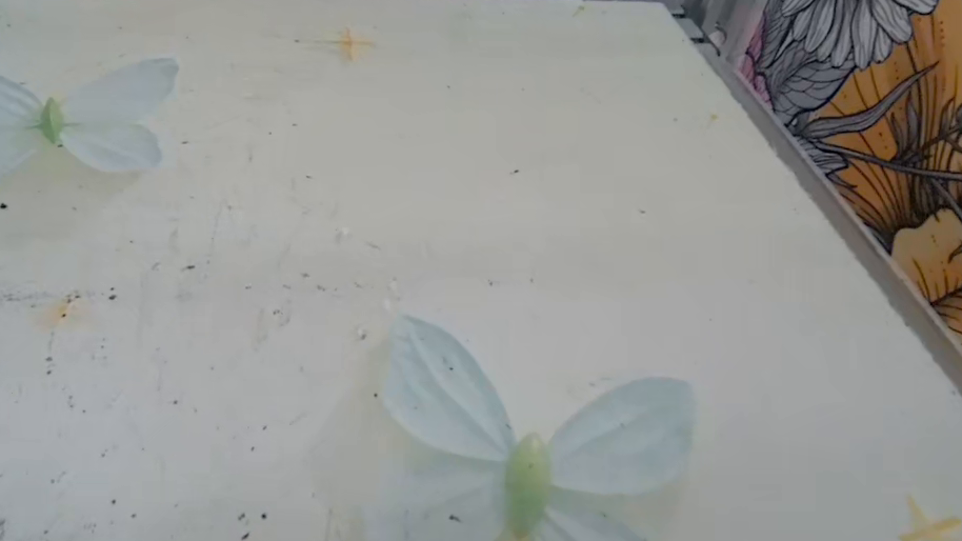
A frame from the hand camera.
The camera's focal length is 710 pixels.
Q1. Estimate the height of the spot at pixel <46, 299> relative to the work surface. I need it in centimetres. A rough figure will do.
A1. Its height is 0 cm.

